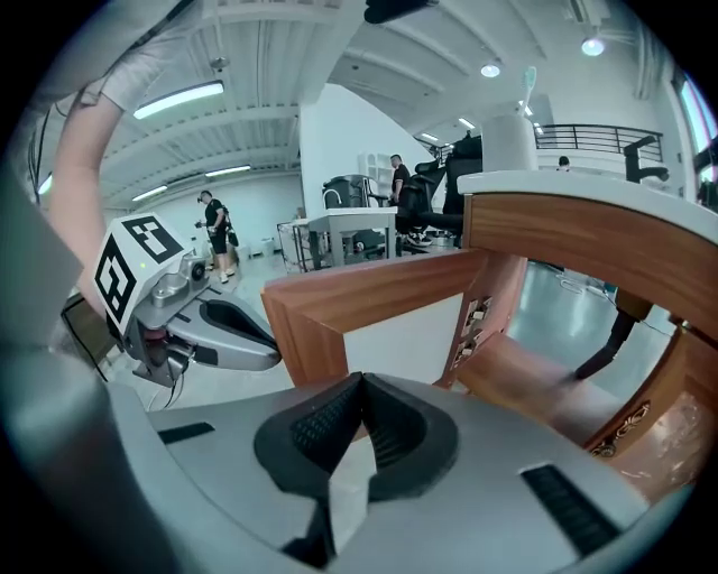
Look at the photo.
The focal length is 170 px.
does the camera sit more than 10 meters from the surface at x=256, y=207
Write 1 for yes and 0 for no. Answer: 0
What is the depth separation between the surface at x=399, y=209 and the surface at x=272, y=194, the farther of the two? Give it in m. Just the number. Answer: 3.44
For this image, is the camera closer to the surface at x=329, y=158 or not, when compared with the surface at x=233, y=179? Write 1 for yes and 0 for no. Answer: 1
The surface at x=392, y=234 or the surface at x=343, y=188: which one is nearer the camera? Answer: surface at x=392, y=234
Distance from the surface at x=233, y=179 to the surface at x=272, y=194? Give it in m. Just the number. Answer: 1.38
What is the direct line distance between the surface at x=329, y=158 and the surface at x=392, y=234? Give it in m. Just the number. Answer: 3.09
